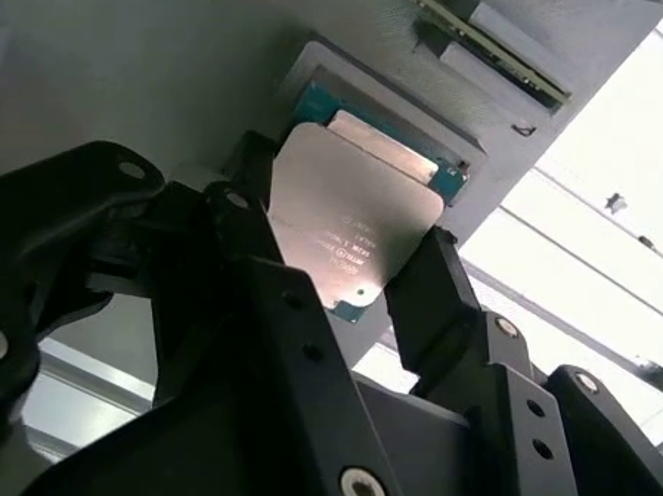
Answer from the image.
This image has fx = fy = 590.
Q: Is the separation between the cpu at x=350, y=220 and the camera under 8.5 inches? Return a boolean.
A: True
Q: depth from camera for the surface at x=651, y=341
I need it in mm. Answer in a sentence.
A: Seen from the camera, the surface at x=651, y=341 lies at a depth of 214 millimeters.
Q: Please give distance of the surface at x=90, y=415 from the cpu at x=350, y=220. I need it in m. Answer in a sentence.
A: As the crow flies, the surface at x=90, y=415 to the cpu at x=350, y=220 is 0.145 meters.
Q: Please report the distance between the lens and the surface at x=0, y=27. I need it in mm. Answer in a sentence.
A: The surface at x=0, y=27 appears at a camera distance of 146 millimeters.
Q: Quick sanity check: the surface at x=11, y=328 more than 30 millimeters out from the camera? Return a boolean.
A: True
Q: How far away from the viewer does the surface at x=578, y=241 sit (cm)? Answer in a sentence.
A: From the viewpoint of this photo, the surface at x=578, y=241 is 19.3 centimeters away.
